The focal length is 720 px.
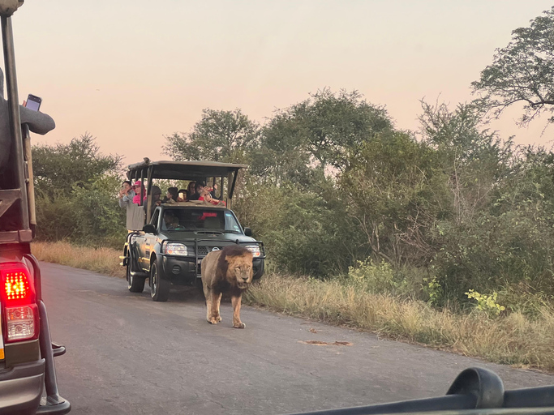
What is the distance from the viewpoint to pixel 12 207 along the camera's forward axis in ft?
14.1

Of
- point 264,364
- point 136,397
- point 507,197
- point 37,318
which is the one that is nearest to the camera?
point 37,318

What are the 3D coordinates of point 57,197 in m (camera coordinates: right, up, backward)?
(-11.19, 0.52, -36.52)

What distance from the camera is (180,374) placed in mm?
6563

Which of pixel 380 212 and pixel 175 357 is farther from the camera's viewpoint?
pixel 380 212

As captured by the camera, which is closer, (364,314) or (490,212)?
(364,314)

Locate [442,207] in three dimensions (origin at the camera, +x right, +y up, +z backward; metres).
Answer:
(3.09, -0.01, -13.54)

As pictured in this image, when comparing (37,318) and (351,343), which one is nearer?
(37,318)

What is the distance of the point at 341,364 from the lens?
7224mm

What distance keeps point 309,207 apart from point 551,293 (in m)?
8.90

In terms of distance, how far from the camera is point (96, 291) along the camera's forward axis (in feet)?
46.8

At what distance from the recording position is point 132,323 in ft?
32.0

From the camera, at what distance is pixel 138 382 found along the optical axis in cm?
625

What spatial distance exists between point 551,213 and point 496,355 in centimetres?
521

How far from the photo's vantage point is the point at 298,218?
1895 cm

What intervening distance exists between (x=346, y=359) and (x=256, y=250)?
570cm

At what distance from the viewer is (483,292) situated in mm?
11280

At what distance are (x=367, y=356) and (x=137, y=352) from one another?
245 cm

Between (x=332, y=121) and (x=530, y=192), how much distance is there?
30701mm

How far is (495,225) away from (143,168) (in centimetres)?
775

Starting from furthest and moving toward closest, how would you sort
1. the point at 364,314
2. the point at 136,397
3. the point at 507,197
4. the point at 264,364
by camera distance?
the point at 507,197 → the point at 364,314 → the point at 264,364 → the point at 136,397

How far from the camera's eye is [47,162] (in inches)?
1638

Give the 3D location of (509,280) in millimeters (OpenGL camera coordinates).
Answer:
(3524, -1112, -10989)
